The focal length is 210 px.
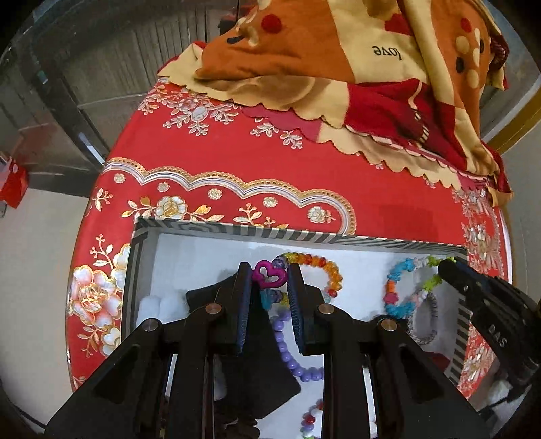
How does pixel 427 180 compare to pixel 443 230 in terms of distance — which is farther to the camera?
pixel 427 180

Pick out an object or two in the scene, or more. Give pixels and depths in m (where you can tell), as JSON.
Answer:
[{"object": "black pouch", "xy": [257, 382], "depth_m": 0.100}, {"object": "star-bead bracelet", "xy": [406, 287]}, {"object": "purple bead bracelet", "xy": [288, 357]}, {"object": "striped-rim tray", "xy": [237, 233], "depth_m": 0.150}, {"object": "grey bracelet", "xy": [429, 321]}, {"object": "rainbow bead bracelet", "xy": [321, 263]}]

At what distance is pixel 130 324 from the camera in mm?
112

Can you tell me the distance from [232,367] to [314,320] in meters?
0.071

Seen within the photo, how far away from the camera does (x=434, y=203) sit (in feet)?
0.718

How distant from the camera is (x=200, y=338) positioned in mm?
62

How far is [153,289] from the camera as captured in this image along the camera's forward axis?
0.480 ft

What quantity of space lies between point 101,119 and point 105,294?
0.870 meters

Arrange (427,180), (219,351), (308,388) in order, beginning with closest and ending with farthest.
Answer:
(219,351) → (308,388) → (427,180)

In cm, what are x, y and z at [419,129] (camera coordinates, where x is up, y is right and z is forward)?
(13.5, 22.4, 22.5)

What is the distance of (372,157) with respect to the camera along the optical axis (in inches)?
8.60

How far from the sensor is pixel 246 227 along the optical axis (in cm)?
13.9

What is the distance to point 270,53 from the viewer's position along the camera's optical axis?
21.5 cm

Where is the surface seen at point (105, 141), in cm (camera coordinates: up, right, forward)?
(38.8, -79.8, 73.9)

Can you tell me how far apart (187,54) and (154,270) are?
0.311 meters

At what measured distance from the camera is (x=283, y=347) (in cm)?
14.0

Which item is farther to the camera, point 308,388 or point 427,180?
point 427,180

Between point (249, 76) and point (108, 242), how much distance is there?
25.3 cm
